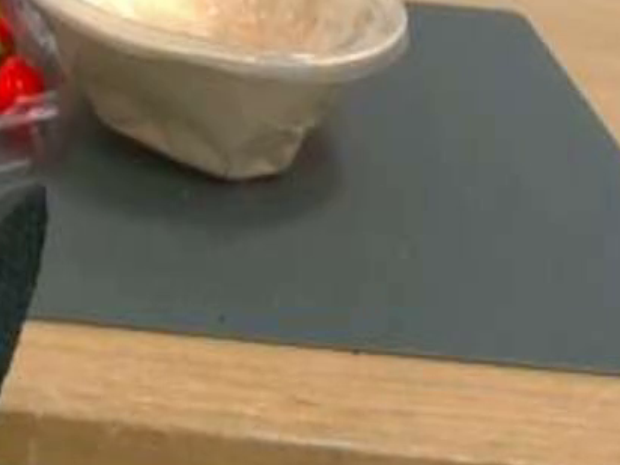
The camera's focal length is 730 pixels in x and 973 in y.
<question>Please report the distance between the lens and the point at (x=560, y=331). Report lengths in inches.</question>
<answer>Roughly 11.2 inches from the viewpoint.</answer>
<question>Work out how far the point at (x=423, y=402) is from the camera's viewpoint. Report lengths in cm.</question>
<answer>I'd say 24.7 centimeters.</answer>
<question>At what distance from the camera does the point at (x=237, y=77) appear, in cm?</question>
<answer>Close to 28.2 centimeters.</answer>
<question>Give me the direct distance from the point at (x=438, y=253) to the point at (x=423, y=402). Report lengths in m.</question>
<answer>Roughly 0.077 meters in a straight line.</answer>
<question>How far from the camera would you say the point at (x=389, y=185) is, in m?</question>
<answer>Roughly 0.355 meters.</answer>
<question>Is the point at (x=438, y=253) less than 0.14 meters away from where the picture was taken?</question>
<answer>no</answer>
